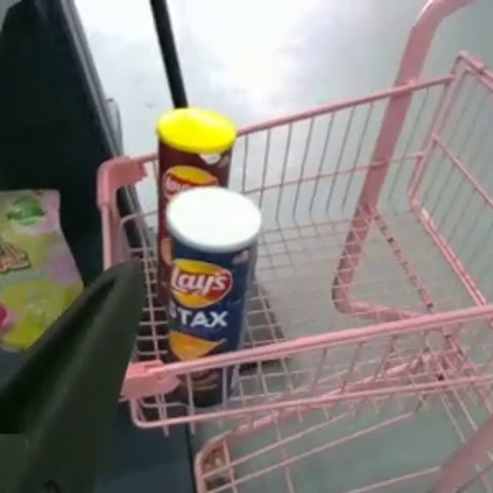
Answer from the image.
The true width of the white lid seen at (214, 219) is six centimetres.
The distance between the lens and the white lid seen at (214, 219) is thirty-eight centimetres.
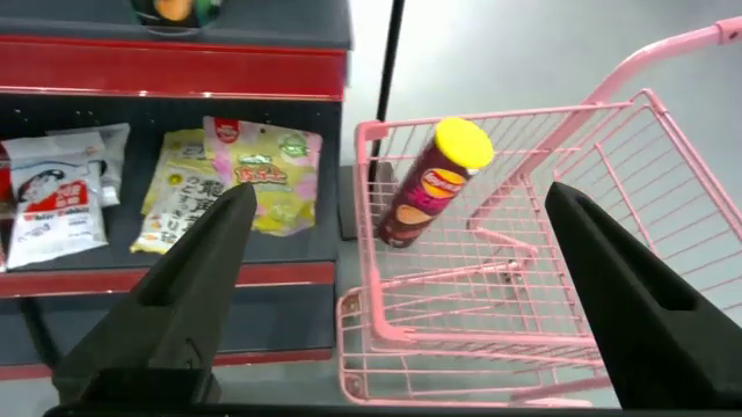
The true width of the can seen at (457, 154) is six centimetres.
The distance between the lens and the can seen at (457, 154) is forty-one centimetres.
